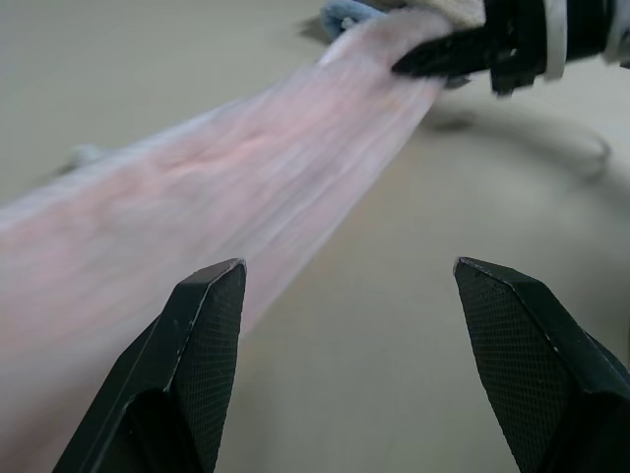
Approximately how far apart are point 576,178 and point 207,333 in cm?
31.1

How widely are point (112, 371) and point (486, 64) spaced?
277mm

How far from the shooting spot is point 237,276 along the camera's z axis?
97 mm

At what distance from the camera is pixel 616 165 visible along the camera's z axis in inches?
12.21

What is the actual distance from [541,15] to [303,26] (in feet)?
0.914

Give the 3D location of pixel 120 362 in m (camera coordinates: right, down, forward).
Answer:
(-0.032, 0.020, 0.063)

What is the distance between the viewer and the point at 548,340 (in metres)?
0.063

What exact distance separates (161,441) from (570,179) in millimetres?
320

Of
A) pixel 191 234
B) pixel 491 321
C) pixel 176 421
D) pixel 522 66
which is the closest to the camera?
pixel 176 421

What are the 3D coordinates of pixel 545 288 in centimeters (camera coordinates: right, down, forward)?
(4.5, 1.0, 7.4)

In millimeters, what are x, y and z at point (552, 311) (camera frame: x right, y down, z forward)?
(42, 13, 69)

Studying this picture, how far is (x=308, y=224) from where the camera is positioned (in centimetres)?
19.8

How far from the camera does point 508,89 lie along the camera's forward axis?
0.863 feet

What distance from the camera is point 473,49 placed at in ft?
0.841

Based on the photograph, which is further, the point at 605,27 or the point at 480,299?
the point at 605,27

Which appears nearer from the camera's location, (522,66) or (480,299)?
(480,299)

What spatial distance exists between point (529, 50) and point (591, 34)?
3.6cm

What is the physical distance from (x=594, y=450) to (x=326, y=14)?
0.439 m

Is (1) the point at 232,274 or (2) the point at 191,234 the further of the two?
(2) the point at 191,234

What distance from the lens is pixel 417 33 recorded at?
0.978ft

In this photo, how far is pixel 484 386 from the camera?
3.47 inches

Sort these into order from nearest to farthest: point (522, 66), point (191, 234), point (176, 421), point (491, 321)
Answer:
point (176, 421), point (491, 321), point (191, 234), point (522, 66)

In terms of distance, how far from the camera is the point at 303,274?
18.1cm
